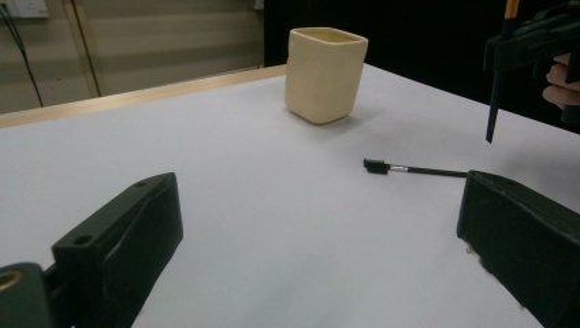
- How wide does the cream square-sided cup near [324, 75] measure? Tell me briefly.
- The cream square-sided cup near [324, 75]: about 10.1 cm.
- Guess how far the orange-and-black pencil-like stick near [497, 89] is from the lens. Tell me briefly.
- It's roughly 25.9 cm from the lens.
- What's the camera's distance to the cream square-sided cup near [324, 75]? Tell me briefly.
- Depth: 36.2 cm.
